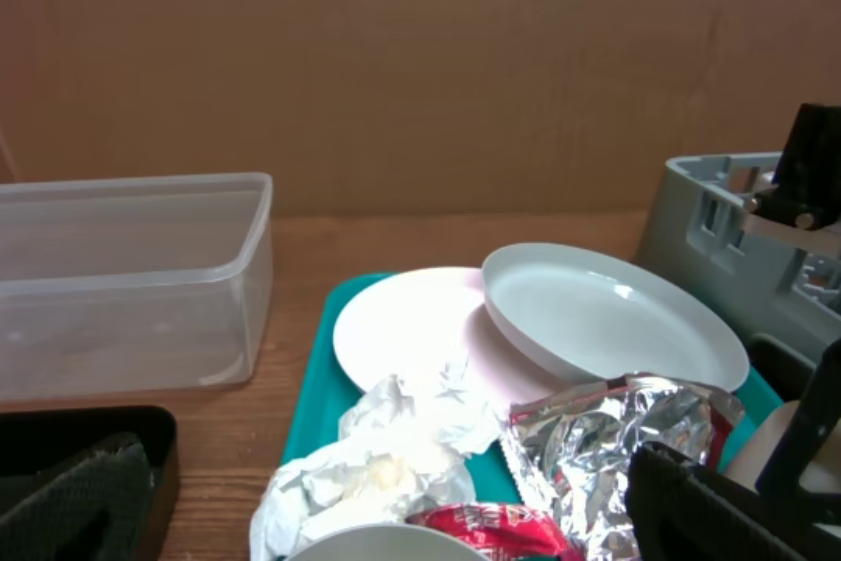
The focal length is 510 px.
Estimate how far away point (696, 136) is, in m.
0.581
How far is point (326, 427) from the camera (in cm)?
32.3
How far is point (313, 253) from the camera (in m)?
0.540
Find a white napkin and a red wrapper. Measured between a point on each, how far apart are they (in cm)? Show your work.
White napkin: pixel (385, 474), depth ≈ 23.7 cm
Red wrapper: pixel (506, 530), depth ≈ 23.7 cm
Gap across the image ≈ 6.3 cm
Depth gap = 23.7 − 23.7 = 0.0 cm
Total distance = √(gap across the image² + depth gap²) = √(6.3² + 0.0²) = 6.3 cm
